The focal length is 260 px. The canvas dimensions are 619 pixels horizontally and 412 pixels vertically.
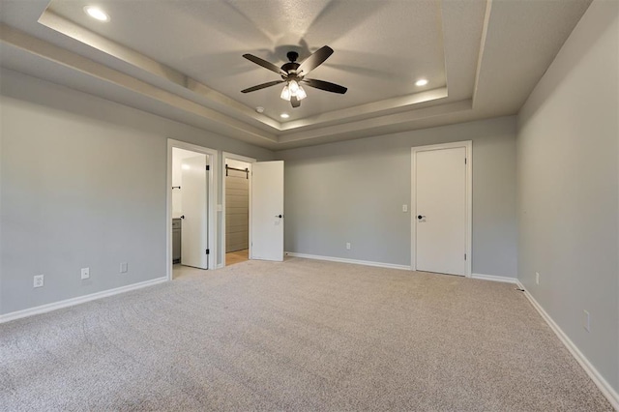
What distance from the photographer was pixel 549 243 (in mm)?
2430

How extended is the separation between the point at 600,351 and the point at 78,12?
4390 mm

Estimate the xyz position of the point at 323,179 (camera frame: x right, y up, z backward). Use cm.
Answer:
(29, 56, -541)

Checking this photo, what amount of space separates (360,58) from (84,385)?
347cm

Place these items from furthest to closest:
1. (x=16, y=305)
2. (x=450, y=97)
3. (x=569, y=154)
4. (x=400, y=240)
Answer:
(x=400, y=240), (x=450, y=97), (x=16, y=305), (x=569, y=154)

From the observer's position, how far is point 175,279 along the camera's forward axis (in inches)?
156

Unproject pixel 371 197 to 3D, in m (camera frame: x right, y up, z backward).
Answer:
(1.17, 0.15, -4.86)

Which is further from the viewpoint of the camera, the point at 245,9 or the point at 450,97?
the point at 450,97

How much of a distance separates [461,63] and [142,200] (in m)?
4.14

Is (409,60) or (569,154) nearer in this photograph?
(569,154)

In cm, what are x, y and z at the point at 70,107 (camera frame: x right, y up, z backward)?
(-267, 110, -289)

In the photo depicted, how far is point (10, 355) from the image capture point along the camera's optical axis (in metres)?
1.92

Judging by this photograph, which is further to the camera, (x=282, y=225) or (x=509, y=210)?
(x=282, y=225)

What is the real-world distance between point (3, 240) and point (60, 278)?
0.62 meters

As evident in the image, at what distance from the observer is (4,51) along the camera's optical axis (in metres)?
2.18

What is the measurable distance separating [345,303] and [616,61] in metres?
2.76

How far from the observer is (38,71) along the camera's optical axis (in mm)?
2500

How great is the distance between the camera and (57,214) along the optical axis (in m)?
2.81

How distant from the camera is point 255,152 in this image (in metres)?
5.54

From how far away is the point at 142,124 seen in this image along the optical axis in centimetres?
355

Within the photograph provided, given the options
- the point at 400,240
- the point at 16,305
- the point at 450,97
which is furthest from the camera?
the point at 400,240

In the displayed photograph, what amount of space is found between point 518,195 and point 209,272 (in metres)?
4.79

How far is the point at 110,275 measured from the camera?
10.6ft
